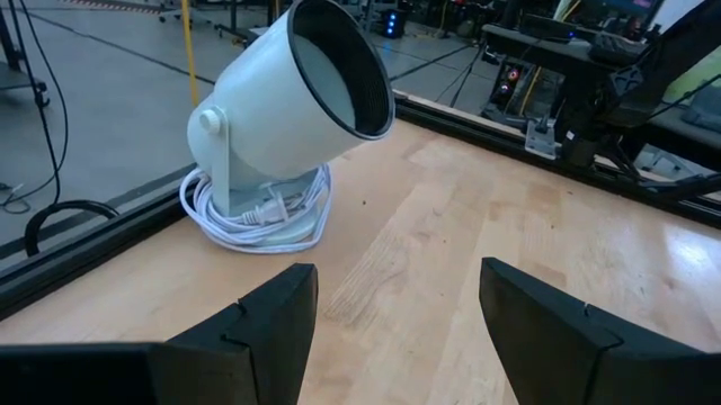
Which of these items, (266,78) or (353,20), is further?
(353,20)

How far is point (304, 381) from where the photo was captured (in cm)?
22.7

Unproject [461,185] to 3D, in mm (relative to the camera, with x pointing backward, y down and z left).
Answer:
(-497, -29, -133)

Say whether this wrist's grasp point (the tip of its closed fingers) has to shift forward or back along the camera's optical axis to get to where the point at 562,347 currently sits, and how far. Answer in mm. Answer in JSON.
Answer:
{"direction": "back", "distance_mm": 41}

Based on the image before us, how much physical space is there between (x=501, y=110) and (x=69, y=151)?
331.4 cm

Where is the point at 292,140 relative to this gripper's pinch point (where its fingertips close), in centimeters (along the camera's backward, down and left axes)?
(-14.3, -6.5, 5.9)

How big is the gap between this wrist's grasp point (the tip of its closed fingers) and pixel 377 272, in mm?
218

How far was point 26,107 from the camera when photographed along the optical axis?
205.0 cm

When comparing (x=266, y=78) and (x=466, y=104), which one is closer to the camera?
(x=266, y=78)

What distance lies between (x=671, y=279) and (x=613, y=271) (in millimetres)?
73

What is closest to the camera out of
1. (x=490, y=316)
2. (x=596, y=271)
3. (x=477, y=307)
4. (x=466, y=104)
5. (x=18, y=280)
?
(x=490, y=316)

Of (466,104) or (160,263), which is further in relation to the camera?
(466,104)

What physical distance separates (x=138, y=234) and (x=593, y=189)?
61.0 centimetres

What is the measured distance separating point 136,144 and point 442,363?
7.132ft

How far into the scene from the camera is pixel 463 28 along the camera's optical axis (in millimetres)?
5815

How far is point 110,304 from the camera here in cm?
24.5

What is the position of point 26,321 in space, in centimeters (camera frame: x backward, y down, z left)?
(-22.4, 7.1, 20.9)

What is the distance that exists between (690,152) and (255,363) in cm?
100.8

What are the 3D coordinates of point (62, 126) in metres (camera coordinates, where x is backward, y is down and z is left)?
(-1.946, -0.429, 1.623)

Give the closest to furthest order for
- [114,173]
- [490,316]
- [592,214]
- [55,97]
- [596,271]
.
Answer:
[490,316], [596,271], [592,214], [114,173], [55,97]

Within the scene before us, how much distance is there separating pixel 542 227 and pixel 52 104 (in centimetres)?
270.9

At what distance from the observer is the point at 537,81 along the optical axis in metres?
3.310

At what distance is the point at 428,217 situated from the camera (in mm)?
414

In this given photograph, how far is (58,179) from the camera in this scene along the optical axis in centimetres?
157.2

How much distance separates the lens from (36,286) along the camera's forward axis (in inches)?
9.19

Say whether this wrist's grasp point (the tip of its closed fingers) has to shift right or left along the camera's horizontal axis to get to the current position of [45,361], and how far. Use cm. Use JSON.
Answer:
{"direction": "left", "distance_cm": 4.1}

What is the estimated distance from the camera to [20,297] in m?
0.227
